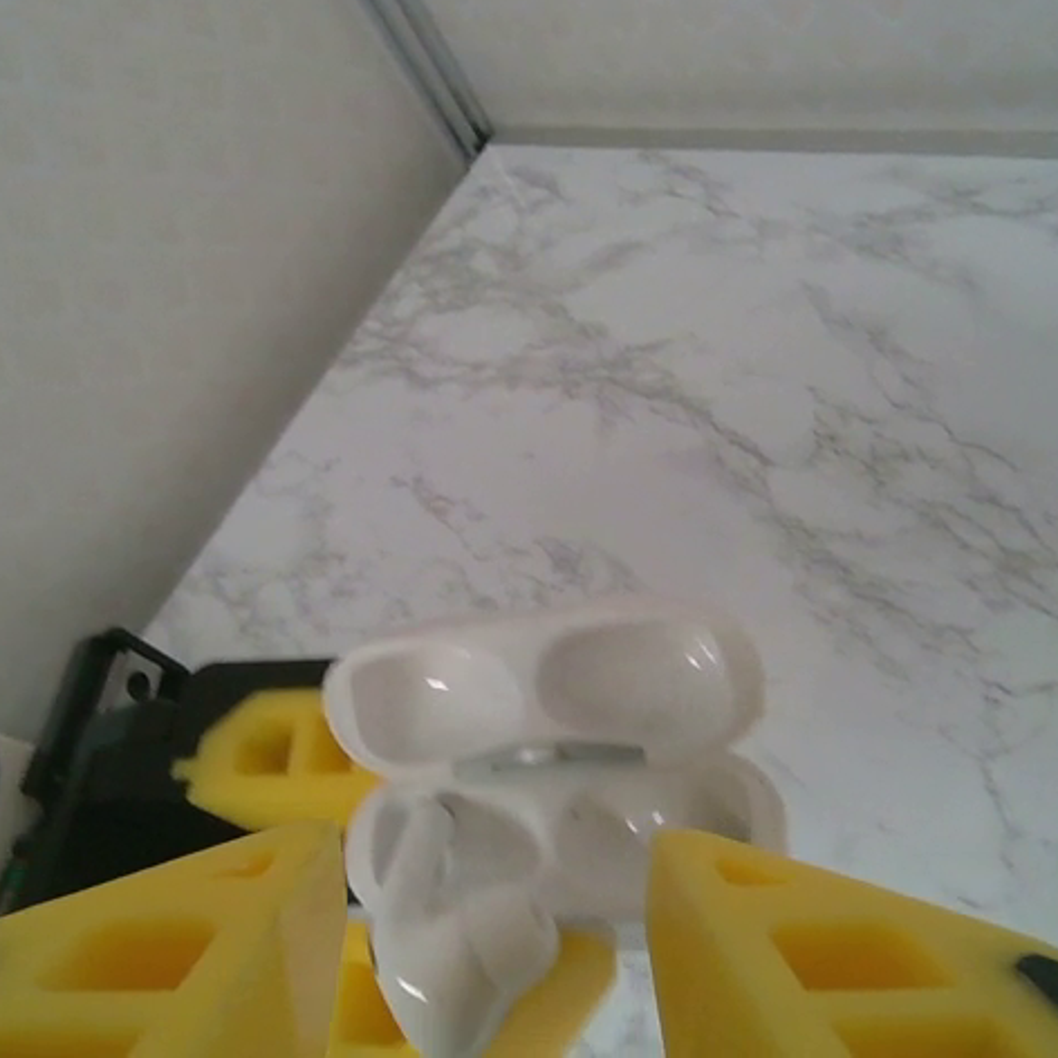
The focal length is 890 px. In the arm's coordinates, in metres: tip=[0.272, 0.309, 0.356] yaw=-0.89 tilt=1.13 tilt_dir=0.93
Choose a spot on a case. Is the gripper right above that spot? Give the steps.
Case: pixel (545, 754)
Where the gripper would land: (616, 924)
Gap right in the image: about -0.003 m
Gap up in the image: about 0.020 m
Image right, in the arm's axes = (cos(yaw), sin(yaw)) = (cos(-0.89), sin(-0.89)) = (0.629, -0.777)
Image up, in the arm's axes = (-sin(yaw), cos(yaw)) = (0.777, 0.629)
Move = gap right * image right + gap up * image up = -0.003 * (0.629, -0.777) + 0.020 * (0.777, 0.629) = (0.014, 0.015) m
Target = tip + move = (0.272, 0.309) + (0.014, 0.015) = (0.286, 0.324) m
Length of the move = sqrt(0.014^2 + 0.015^2) = 0.021 m
Lined up (within 0.02 m)? 0.021 >= 0.02, so no
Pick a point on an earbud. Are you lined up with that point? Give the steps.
Earbud: pixel (469, 944)
Where the gripper would land: (616, 924)
Gap right in the image: about -0.016 m
Gap up in the image: about -0.002 m
Image right, in the arm's axes = (cos(yaw), sin(yaw)) = (cos(-0.89), sin(-0.89)) = (0.629, -0.777)
Image up, in the arm's axes = (-sin(yaw), cos(yaw)) = (0.777, 0.629)
Move = gap right * image right + gap up * image up = -0.016 * (0.629, -0.777) + (-0.002) * (0.777, 0.629) = (-0.012, 0.011) m
Target = tip + move = (0.272, 0.309) + (-0.012, 0.011) = (0.260, 0.320) m
Length of the move = sqrt((-0.012)^2 + 0.011^2) = 0.016 m
Lined up (within 0.02 m)? 0.016 < 0.02, so yes
